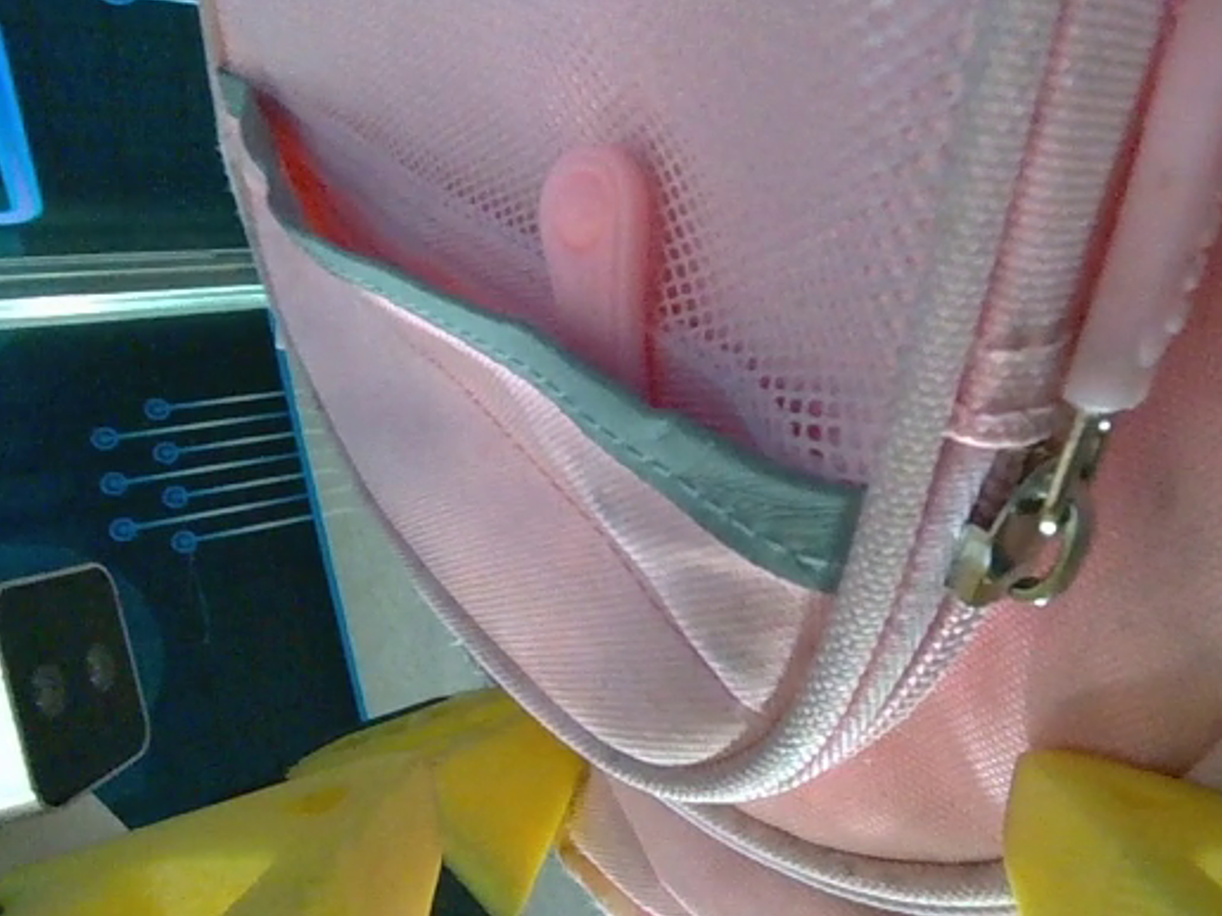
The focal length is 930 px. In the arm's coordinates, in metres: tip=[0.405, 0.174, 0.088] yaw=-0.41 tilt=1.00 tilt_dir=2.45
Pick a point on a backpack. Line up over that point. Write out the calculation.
Backpack: at (736, 243)
Where the gripper would land: (759, 787)
Offset right in the image ~ -0.002 m
Offset up in the image ~ 0.055 m
Image right, in the arm's axes = (cos(yaw), sin(yaw)) = (cos(-0.41), sin(-0.41)) = (0.917, -0.399)
Image up, in the arm's axes = (-sin(yaw), cos(yaw)) = (0.399, 0.917)
Move = offset right * image right + offset up * image up = -0.002 * (0.917, -0.399) + 0.055 * (0.399, 0.917) = (0.020, 0.051) m
Goal = tip + move = (0.405, 0.174) + (0.020, 0.051) = (0.425, 0.225) m
Length of the move = sqrt(0.020**2 + 0.051**2) = 0.055 m
Lined up before the move (within 0.02 m)? 0.055 >= 0.02, so no
